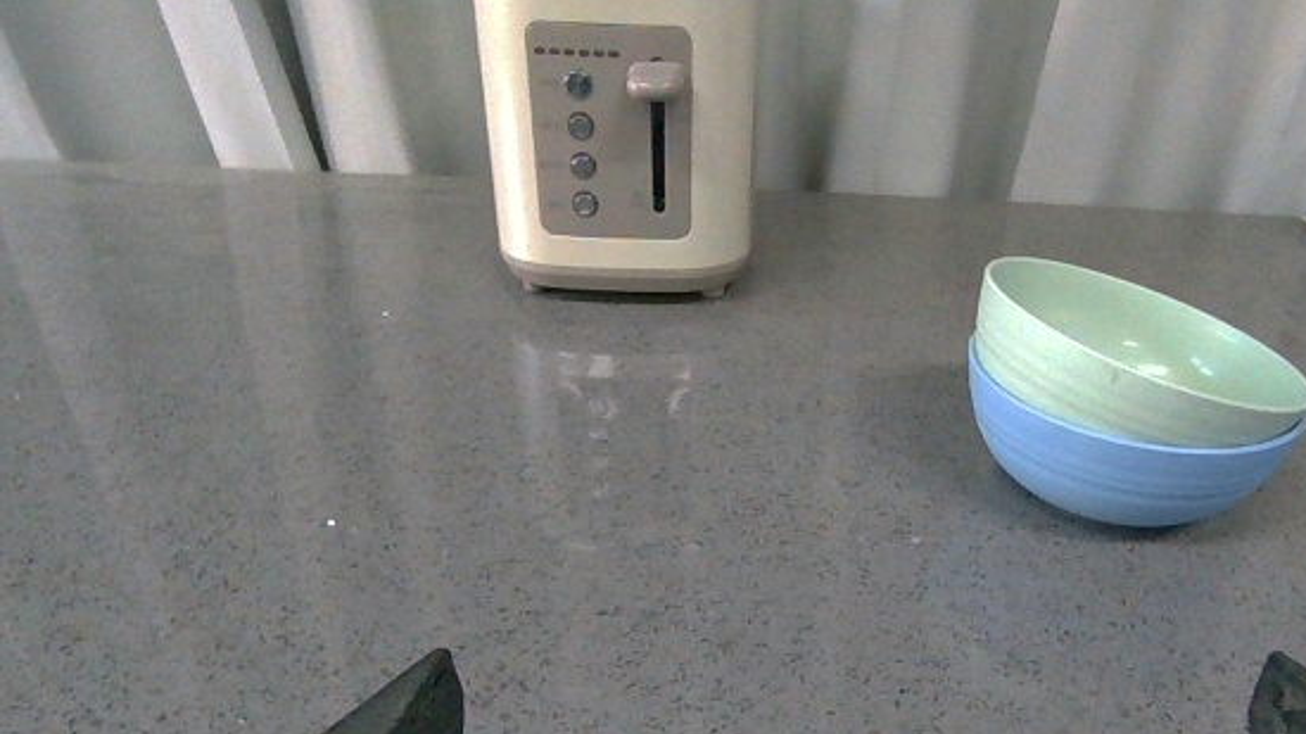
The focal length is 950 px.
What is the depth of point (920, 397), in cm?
48.0
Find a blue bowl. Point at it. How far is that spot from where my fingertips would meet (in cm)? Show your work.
Where the fingertips would meet: at (842, 686), depth ≈ 10.2 cm
Blue bowl: at (1105, 478), depth ≈ 35.0 cm
Ahead = object depth - fingertip depth = 35.0 - 10.2 = 24.8 cm
Right of the fingertips ≈ 11.9 cm
Down from the fingertips ≈ -2.5 cm
Total distance = sqrt(ahead^2 + right^2 + down^2) = sqrt(24.8^2 + 11.9^2 + (-2.5)^2) = 27.6 cm
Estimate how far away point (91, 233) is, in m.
0.646
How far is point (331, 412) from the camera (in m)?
0.446
